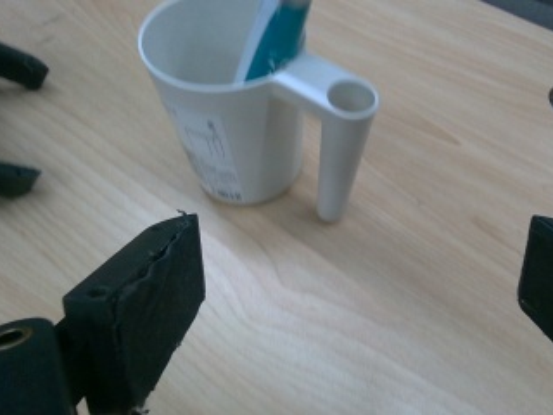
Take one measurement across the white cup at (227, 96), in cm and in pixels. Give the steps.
True size ≈ 9.5 cm
Edges: (148, 71), (366, 141)
Apparent size = √((366 − 148)² + (141 − 71)²) = 229 px
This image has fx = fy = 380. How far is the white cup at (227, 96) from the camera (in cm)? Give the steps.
Distance from the camera = focal length × true size / apparent size = 380 × 9.5 / 229 = 15.8 cm
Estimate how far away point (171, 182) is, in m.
0.241
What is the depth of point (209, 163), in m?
0.195
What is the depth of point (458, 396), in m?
0.187
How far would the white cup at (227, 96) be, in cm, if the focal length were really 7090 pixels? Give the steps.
Distance from the camera = focal length × true size / apparent size = 7090 × 9.5 / 229 = 294.1 cm
